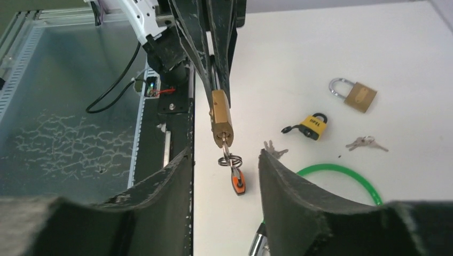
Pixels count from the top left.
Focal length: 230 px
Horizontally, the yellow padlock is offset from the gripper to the right.
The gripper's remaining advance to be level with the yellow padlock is 220 mm.
